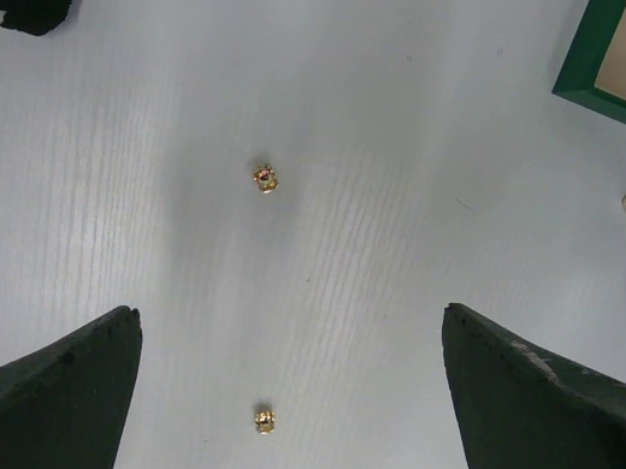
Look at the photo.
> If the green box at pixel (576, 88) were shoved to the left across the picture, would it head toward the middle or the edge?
the middle
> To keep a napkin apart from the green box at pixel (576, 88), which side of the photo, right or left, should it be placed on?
left
